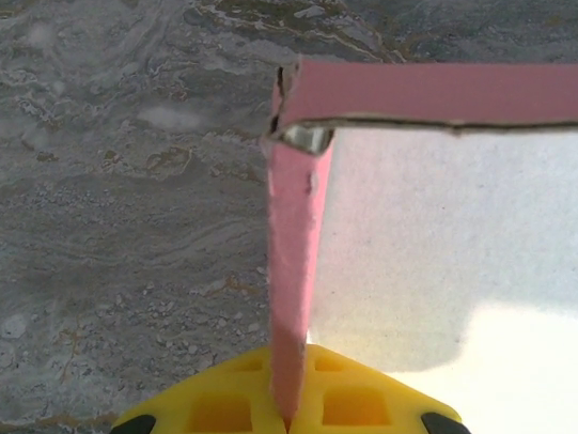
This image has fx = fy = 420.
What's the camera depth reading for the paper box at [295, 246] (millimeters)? 50
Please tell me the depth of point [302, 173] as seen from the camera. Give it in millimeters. 47
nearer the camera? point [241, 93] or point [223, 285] point [223, 285]
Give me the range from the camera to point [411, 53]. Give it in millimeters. 210
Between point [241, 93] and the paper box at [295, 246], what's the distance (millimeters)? 173
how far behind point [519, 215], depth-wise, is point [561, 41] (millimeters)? 135
